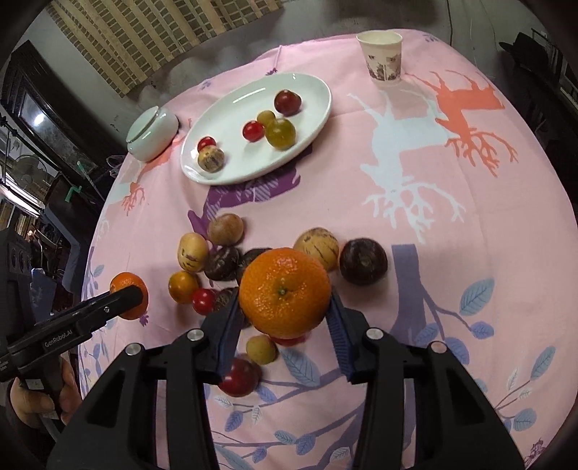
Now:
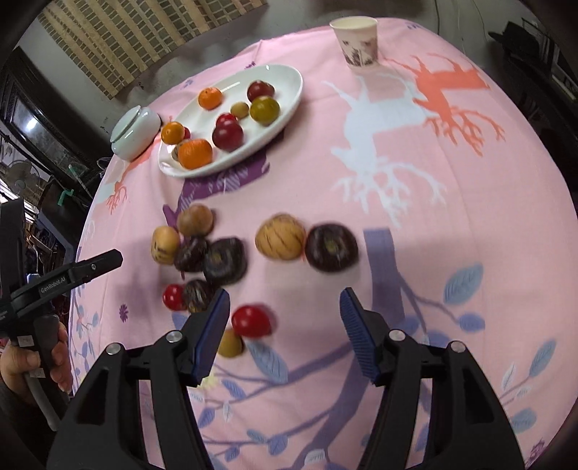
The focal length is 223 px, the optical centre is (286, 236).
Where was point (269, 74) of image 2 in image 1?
[296, 83]
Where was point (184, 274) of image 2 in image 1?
[214, 281]
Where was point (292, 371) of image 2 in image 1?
[323, 375]
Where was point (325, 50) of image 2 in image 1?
[347, 61]
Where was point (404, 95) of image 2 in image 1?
[426, 114]
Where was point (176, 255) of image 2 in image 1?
[206, 262]
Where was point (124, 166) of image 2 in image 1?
[140, 167]
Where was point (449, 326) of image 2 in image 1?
[464, 334]
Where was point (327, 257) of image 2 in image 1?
[361, 271]
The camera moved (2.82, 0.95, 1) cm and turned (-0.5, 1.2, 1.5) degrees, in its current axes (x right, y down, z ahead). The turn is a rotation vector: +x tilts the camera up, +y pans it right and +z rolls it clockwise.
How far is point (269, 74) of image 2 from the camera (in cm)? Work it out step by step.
In image 1: (296, 83)
Lens distortion: too large to triangulate
Depth by eye: about 30.6 cm
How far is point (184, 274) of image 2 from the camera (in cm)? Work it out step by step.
In image 1: (214, 281)
Lens distortion: too large to triangulate
Depth by eye: about 23.6 cm
